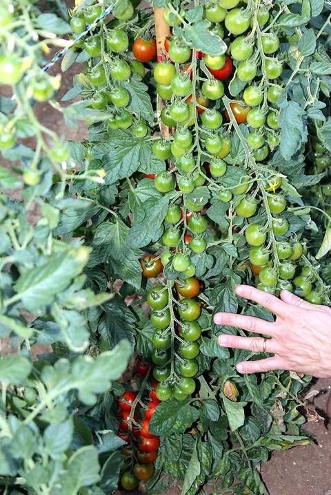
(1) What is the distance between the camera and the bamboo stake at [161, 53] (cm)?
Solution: It's 121.7 cm away.
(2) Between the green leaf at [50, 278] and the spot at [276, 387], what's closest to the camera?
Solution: The green leaf at [50, 278] is closest.
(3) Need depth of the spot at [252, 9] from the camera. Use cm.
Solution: 111.9 cm from the camera.
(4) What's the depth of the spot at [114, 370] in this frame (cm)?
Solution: Estimated at 85.7 cm.
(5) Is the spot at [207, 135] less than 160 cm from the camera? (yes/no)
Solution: Yes
